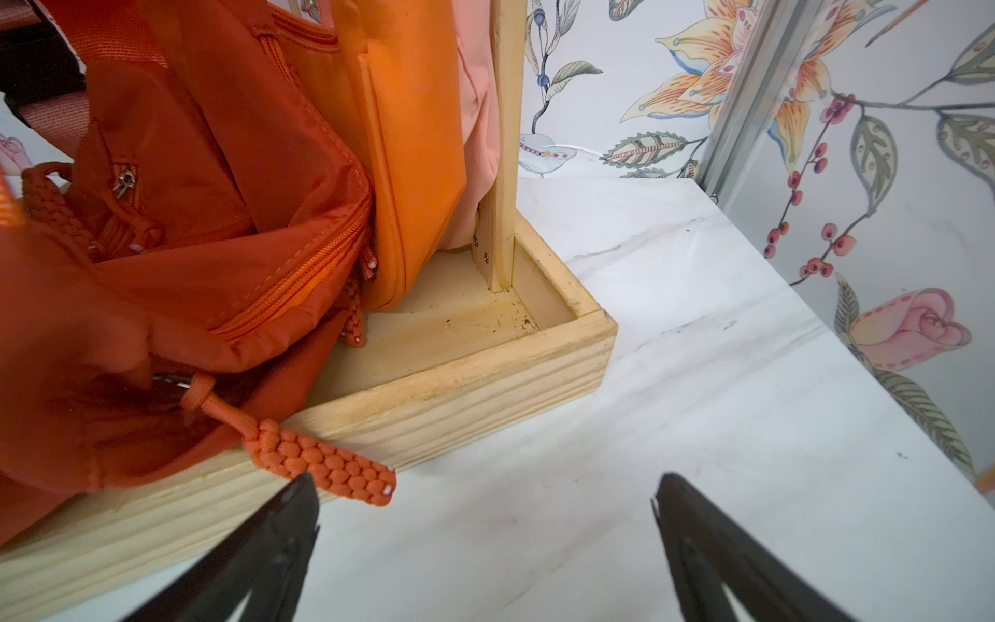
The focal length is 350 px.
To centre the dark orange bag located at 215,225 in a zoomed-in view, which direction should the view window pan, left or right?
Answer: left
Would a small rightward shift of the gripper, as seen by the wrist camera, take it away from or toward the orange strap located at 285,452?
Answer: away from
